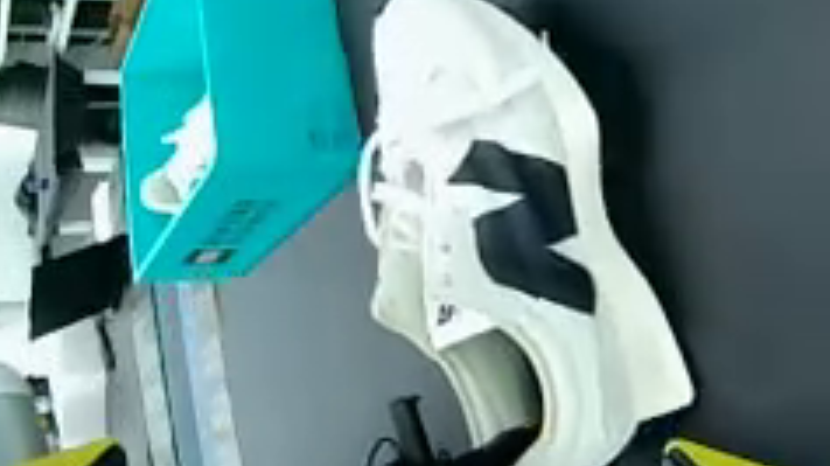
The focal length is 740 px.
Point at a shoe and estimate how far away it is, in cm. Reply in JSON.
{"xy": [478, 166], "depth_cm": 34.5}
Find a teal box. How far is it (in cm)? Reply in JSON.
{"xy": [239, 33], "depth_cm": 63.5}
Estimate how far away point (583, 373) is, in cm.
33.2
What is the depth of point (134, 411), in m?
1.623
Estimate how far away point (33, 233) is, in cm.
436.3
